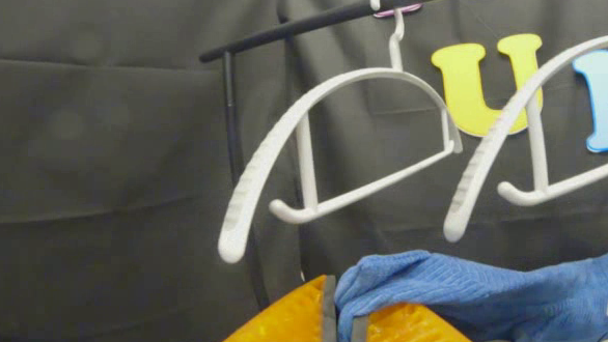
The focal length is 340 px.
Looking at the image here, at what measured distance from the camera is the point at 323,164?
1.06 m

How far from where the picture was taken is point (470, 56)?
765 millimetres

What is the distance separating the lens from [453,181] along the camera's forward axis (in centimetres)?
79.9

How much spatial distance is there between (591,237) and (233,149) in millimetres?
831

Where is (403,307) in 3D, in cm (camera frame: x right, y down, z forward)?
(3.5, 6.0, 11.3)

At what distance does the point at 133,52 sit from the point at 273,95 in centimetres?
49.2

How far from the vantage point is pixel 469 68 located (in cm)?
77.4

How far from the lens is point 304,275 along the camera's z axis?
1.12 meters

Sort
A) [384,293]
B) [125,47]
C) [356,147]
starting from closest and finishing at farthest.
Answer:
[384,293] < [125,47] < [356,147]

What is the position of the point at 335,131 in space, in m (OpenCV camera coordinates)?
(0.098, -0.140, 1.021)

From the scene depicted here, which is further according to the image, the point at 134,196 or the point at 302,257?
the point at 302,257

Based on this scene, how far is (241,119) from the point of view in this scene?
100.1cm

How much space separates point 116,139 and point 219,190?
33.6cm

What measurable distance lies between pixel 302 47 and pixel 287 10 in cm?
20.5

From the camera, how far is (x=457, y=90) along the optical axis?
2.625 ft

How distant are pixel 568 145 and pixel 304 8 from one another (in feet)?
3.33

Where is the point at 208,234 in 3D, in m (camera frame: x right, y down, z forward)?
(-0.275, 0.216, 0.918)

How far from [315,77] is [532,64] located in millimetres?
686

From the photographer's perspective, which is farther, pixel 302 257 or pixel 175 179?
pixel 302 257

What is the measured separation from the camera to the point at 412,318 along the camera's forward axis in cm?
10.2

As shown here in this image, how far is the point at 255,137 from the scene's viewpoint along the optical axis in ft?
3.40

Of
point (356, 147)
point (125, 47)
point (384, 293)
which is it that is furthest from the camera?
point (356, 147)

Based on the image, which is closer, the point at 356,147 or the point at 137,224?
the point at 137,224
